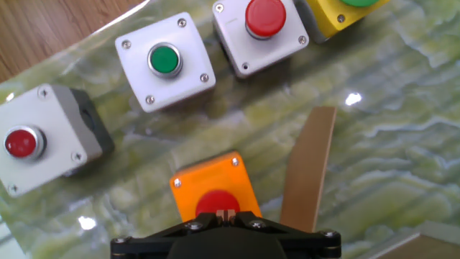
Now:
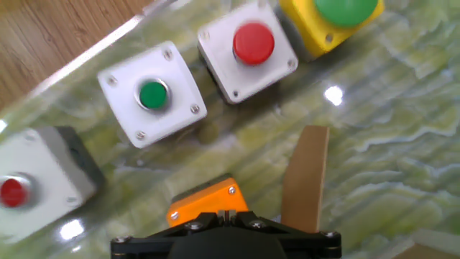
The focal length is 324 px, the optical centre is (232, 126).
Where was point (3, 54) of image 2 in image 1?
[27, 35]
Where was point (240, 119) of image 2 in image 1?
[249, 96]
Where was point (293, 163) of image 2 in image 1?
[299, 143]
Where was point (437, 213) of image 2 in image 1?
[446, 207]
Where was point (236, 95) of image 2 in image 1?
[245, 67]
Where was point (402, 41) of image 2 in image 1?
[419, 29]
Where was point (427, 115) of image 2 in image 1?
[439, 105]
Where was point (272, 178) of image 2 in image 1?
[277, 157]
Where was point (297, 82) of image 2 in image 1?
[309, 63]
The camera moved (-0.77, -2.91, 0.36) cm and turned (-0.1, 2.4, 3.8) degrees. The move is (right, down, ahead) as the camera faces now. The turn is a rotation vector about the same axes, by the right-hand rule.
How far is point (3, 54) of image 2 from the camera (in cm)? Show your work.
Same point in image 1: (27, 35)
Lens distortion: small
Without the rotation = (27, 35) rotated by (0.1, -2.4, -3.8) degrees = (2, 46)
Shift in y = 46 - 54 = -8 px, too small to triangulate
Estimated depth ≈ 117.2 cm
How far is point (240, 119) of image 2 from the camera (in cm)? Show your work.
Same point in image 1: (249, 96)
Lens distortion: small
Without the rotation = (249, 96) rotated by (0.1, -2.4, -3.8) degrees = (233, 95)
Shift in y = 95 - 119 = -24 px
Pixels from centre = 95 - 126 = -31 px
Depth = (focal length × move down - pixels from centre × move ahead) / shift = (324 × (-2.91) - (-31) × 0.36) / (-24) = (-942.84 - (-11.16)) / (-24) = -931.68 / (-24) = 38.8 cm
